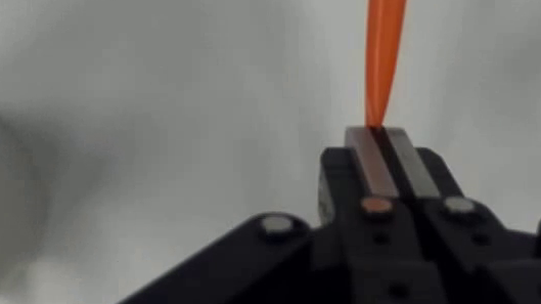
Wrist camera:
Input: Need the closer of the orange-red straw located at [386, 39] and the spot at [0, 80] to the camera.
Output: orange-red straw located at [386, 39]
